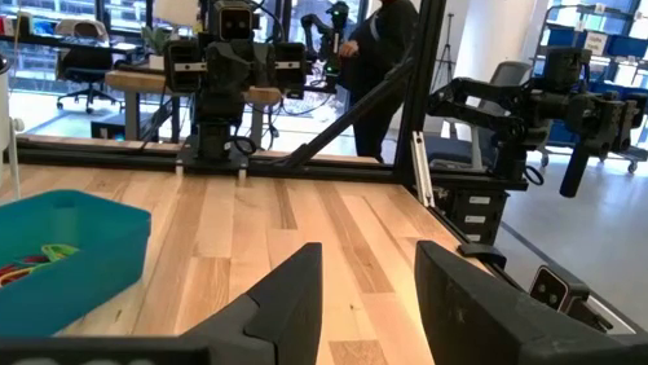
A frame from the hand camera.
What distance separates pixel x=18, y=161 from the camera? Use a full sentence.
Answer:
Pixel x=18, y=161 appears at a camera distance of 69.5 cm.
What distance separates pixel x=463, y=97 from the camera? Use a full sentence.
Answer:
Pixel x=463, y=97 appears at a camera distance of 85.9 cm.
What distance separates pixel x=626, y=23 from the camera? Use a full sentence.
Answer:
Pixel x=626, y=23 appears at a camera distance of 394.2 cm.
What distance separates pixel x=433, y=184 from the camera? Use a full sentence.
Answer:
Pixel x=433, y=184 appears at a camera distance of 82.9 cm.
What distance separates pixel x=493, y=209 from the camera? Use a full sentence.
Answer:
Pixel x=493, y=209 appears at a camera distance of 85.9 cm.
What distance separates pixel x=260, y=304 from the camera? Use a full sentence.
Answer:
Pixel x=260, y=304 appears at a camera distance of 7.1 cm.
